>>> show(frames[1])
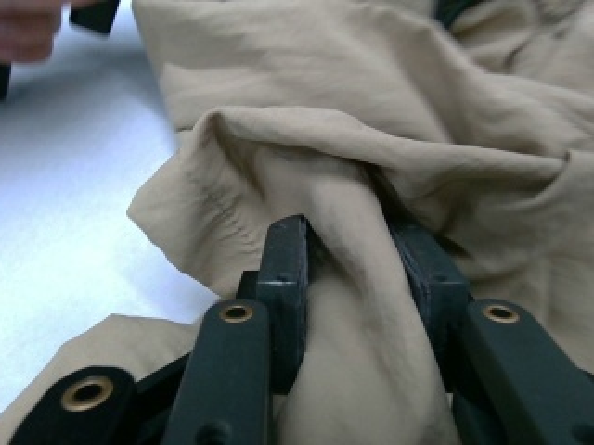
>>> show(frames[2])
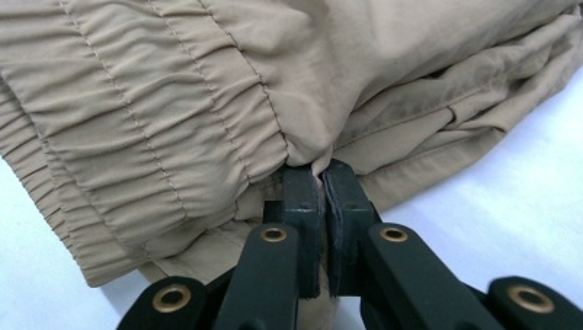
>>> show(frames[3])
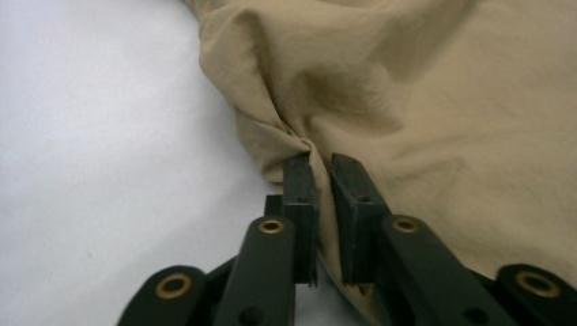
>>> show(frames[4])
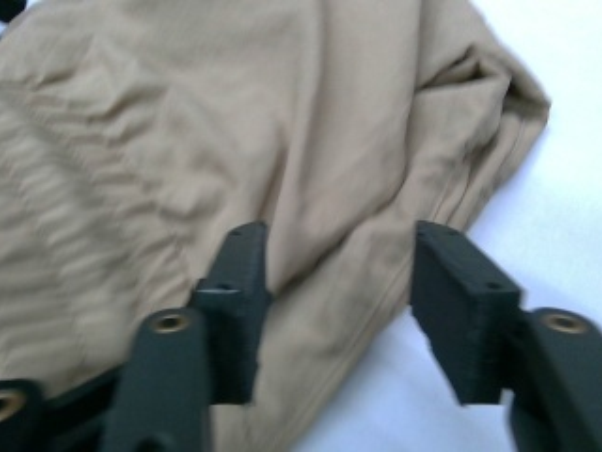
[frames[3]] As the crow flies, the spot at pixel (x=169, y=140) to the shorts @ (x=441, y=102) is 113 millimetres.
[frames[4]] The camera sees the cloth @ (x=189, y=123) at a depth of 206 millimetres.
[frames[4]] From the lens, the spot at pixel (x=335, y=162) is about 168 millimetres away.
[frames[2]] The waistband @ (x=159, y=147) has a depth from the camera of 78 millimetres.
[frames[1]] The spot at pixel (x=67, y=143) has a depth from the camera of 197 millimetres.
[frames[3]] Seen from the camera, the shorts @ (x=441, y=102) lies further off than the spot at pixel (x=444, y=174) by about 21 millimetres.
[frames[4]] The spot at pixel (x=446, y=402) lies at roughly 133 millimetres from the camera.
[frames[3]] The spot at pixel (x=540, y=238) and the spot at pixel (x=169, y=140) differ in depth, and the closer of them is the spot at pixel (x=540, y=238).
